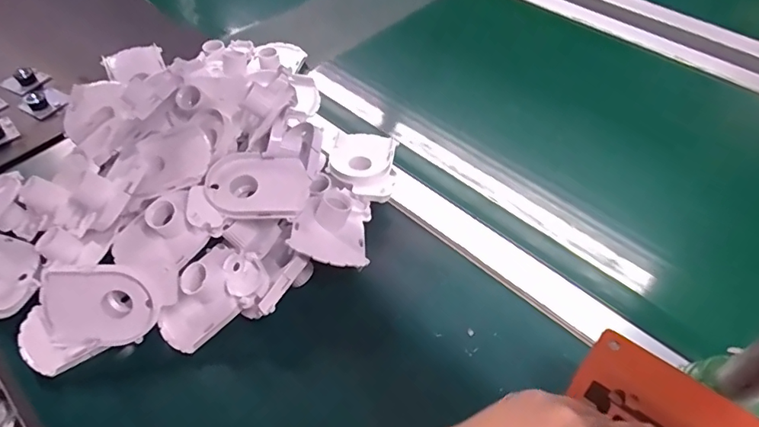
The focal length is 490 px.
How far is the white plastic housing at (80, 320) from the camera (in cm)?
40.8
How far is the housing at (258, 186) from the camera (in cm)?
44.5
